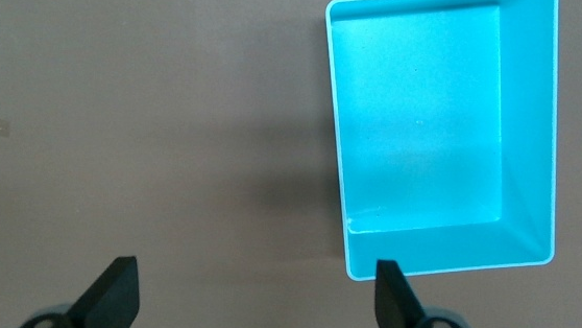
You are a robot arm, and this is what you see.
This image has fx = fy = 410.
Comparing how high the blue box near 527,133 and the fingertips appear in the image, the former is higher.
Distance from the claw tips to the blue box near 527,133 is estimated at 44 cm.
